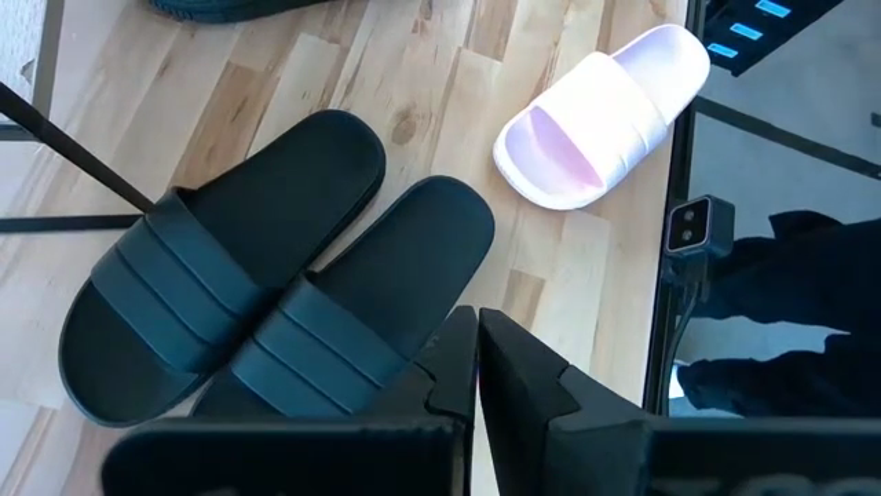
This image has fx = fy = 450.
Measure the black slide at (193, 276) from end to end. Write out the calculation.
Physical size ≈ 25.5 cm
Edge pixels: (78, 405), (342, 111)
Size in pixels = √((342 - 78)² + (405 - 111)²) = 395 px
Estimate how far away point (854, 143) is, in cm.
170.7
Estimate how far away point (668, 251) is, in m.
0.392
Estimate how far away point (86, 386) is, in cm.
26.6
